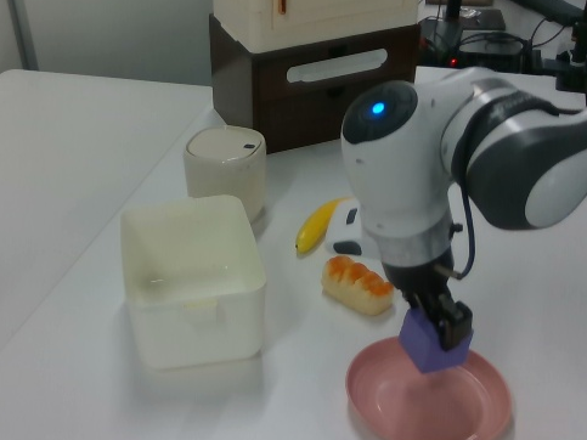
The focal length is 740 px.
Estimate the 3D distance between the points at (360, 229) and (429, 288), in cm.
10.4
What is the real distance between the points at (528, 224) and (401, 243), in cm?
12.9
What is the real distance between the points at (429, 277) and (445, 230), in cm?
6.4
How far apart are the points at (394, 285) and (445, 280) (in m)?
0.05
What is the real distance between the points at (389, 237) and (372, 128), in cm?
12.8
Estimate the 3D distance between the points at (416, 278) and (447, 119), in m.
0.18
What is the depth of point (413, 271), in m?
0.77
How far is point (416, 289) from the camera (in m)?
0.79
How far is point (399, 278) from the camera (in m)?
0.79
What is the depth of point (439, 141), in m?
0.68
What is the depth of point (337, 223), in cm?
79.5
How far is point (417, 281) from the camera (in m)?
0.78
